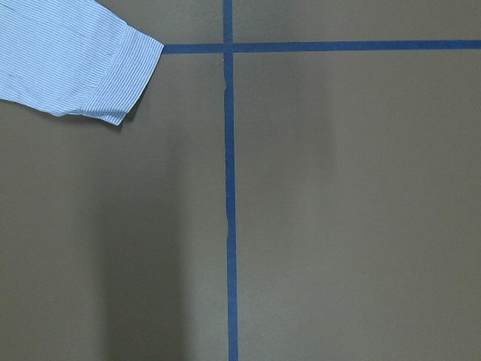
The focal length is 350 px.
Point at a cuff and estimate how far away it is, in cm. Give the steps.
Location: (121, 86)
Edges: (102, 119), (147, 35)
Apparent size = sqrt((147 - 102)^2 + (119 - 35)^2) = 95 px
Physical size ≈ 10.1 cm
Depth = focal length * physical size / apparent size = 350 * 10.1 / 95 = 37.2 cm
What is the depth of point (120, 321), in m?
0.366
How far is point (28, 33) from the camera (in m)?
0.370
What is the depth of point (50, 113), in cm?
37.0
